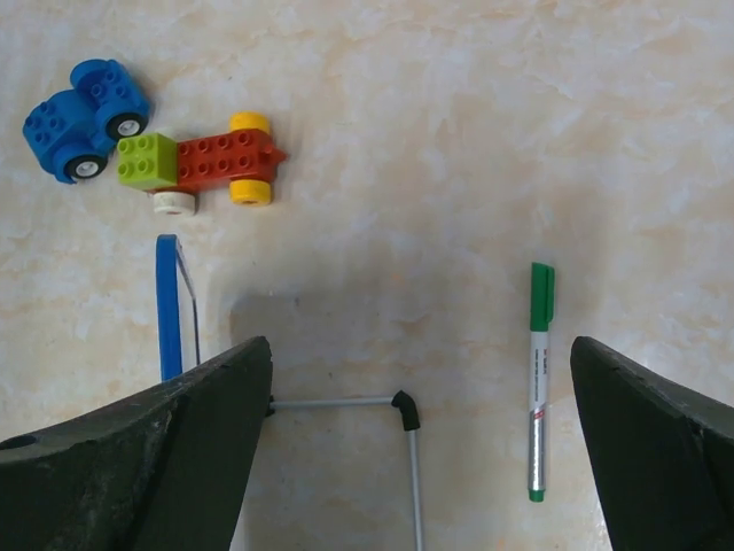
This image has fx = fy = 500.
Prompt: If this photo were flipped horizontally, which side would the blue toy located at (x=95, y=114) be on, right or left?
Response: right

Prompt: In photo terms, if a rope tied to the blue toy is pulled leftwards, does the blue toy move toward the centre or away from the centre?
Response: away from the centre

